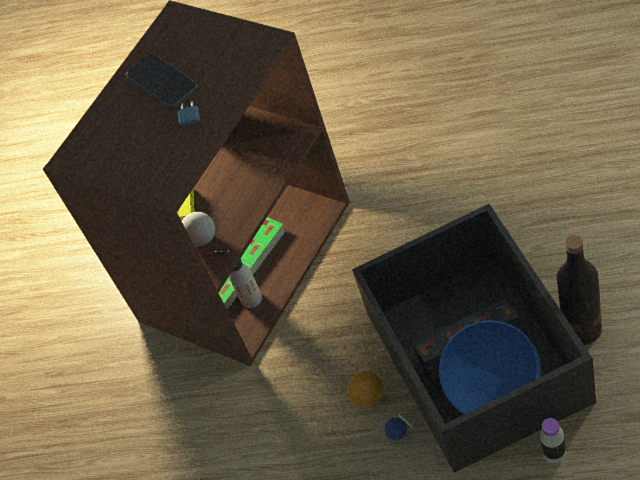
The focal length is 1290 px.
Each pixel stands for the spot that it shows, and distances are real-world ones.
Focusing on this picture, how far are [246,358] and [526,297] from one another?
0.574 meters

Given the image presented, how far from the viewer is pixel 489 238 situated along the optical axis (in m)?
2.596

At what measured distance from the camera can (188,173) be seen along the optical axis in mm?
2249

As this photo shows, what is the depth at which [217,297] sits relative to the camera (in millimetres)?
2430

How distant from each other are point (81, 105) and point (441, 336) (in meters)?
1.181

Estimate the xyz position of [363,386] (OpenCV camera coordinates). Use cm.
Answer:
(8.4, 28.2, 247.8)

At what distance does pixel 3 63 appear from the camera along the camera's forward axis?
3.313 m

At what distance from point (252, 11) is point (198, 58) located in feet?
2.809

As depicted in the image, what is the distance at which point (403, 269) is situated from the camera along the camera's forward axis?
100.66 inches

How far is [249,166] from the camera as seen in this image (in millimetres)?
2576

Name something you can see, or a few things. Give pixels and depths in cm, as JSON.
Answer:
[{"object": "bowl", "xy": [486, 364], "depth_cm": 245.4}, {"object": "bottle", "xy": [580, 292], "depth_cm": 234.9}]

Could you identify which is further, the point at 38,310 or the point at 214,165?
the point at 38,310

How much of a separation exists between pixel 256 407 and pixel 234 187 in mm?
441

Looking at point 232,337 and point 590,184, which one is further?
point 590,184

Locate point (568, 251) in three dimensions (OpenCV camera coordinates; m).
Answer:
(0.441, 0.020, 2.289)

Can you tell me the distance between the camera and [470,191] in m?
2.767

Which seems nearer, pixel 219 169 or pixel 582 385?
pixel 582 385

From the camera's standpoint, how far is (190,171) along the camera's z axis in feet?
7.385
